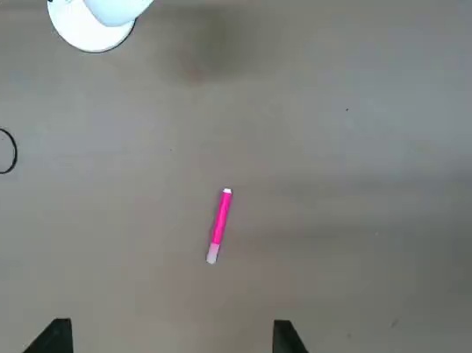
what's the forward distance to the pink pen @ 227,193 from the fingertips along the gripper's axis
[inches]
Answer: Around 16.7 inches forward.
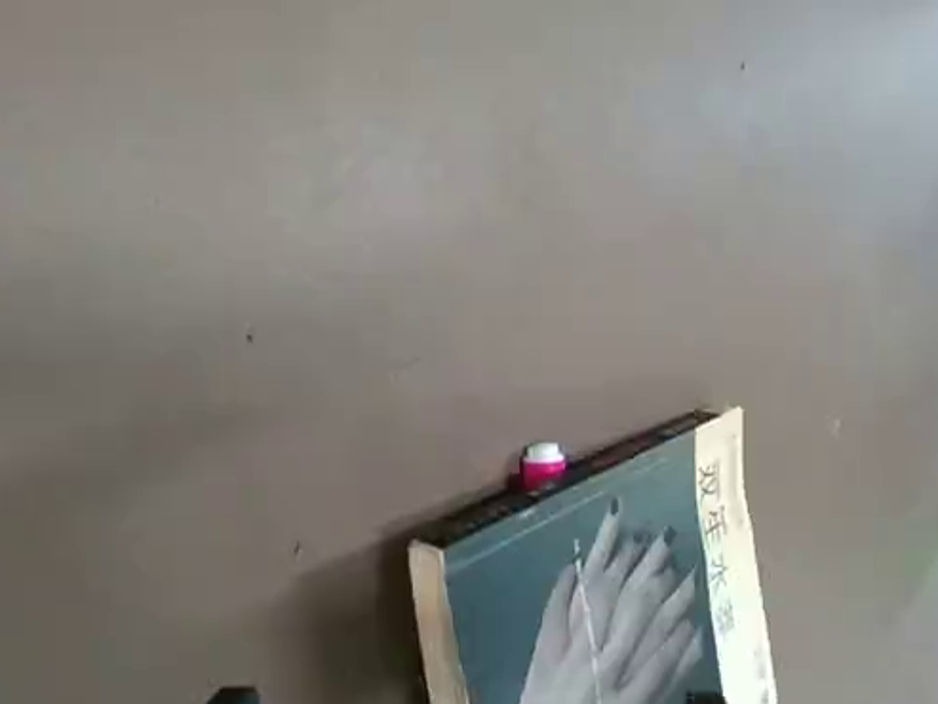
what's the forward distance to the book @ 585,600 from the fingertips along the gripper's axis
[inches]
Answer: Around 4.1 inches forward.
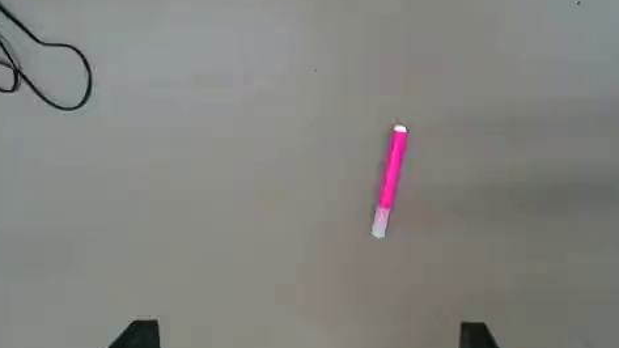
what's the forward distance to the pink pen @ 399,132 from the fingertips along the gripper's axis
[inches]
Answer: Around 16.8 inches forward.
